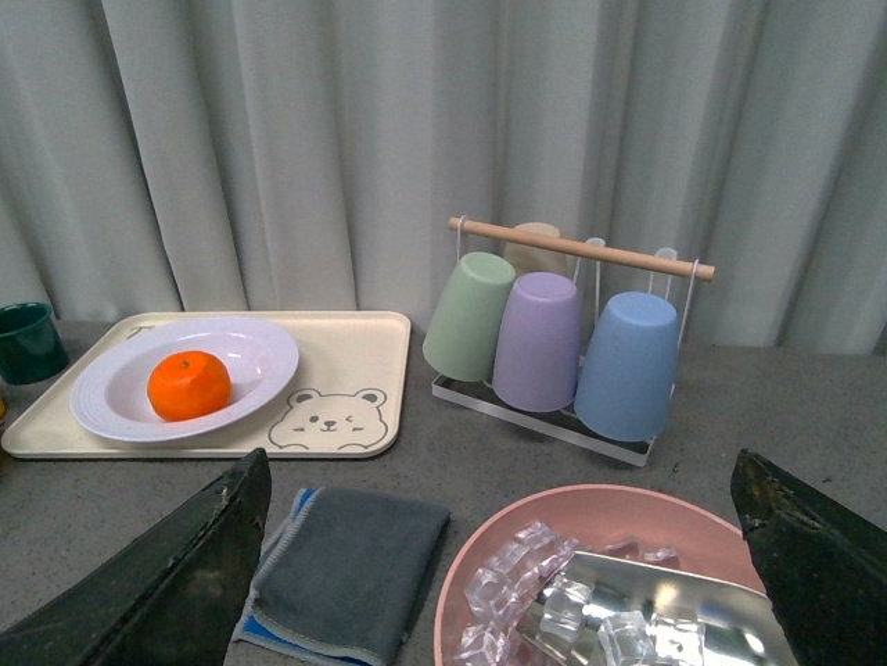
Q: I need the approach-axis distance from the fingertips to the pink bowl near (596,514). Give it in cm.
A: 16.8cm
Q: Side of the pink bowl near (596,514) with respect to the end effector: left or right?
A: right
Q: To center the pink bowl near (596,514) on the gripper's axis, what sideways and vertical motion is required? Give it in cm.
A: right 8.7cm and down 19.7cm
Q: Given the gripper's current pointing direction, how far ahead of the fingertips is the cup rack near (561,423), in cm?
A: 34.2cm
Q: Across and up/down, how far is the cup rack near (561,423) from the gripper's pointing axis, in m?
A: right 0.104m and down 0.265m
